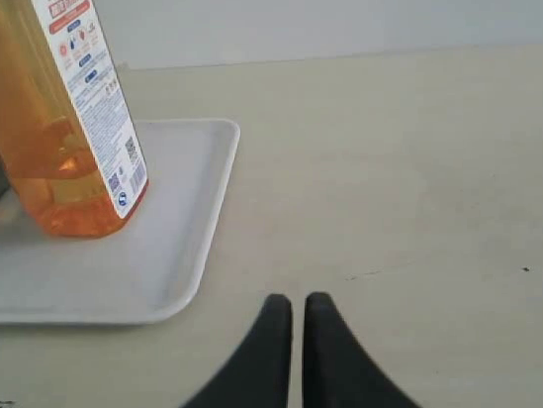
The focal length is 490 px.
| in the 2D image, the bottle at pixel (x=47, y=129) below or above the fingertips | above |
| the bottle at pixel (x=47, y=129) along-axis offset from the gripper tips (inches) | 9 |
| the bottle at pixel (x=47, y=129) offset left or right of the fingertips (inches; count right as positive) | -7 |
